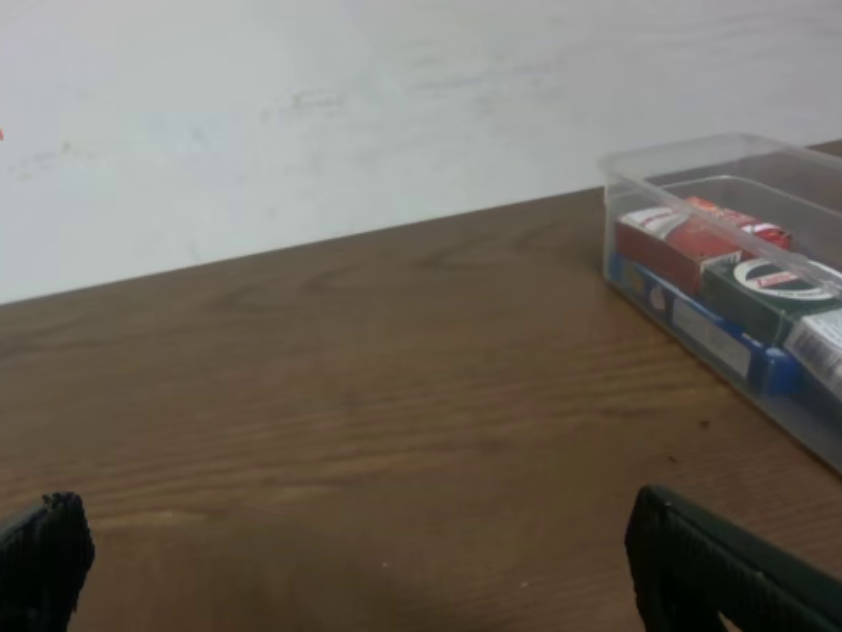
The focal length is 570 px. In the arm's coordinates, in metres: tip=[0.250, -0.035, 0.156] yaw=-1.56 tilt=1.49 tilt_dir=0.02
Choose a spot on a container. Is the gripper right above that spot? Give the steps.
Container: pixel (809, 292)
Spot straight below the gripper: below the picture
Gap right in the picture ~ 0.257 m
Gap up in the picture ~ 0.220 m
Picture right, in the arm's axes = (cos(yaw), sin(yaw)) = (cos(-1.56), sin(-1.56)) = (0.011, -1.000)
Picture up, in the arm's axes = (-sin(yaw), cos(yaw)) = (1.000, 0.011)
Move = gap right * picture right + gap up * picture up = 0.257 * (0.011, -1.000) + 0.220 * (1.000, 0.011) = (0.223, -0.255) m
New position = tip + move = (0.250, -0.035) + (0.223, -0.255) = (0.473, -0.290) m
Length of the move = sqrt(0.223**2 + (-0.255)**2) = 0.339 m
Lined up (within 0.02 m)? 0.339 >= 0.02, so no
